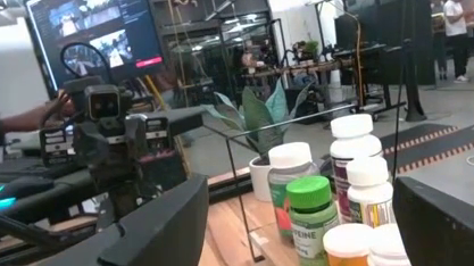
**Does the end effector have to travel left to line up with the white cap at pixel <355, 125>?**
No

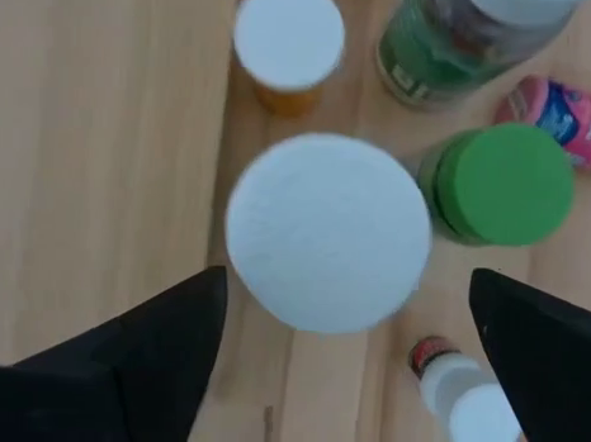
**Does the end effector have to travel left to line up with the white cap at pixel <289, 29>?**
Yes

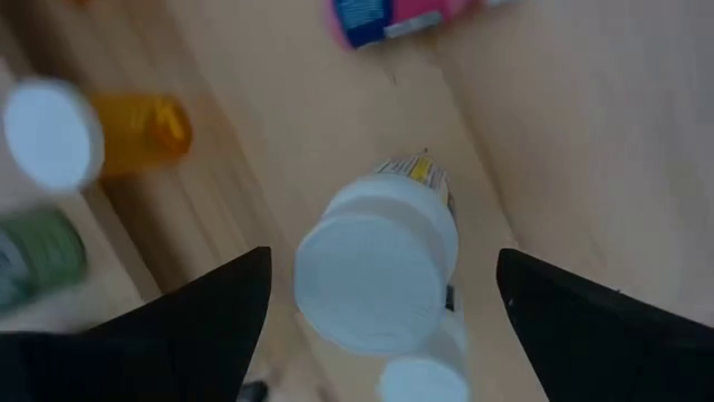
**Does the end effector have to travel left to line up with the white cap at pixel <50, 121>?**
Yes

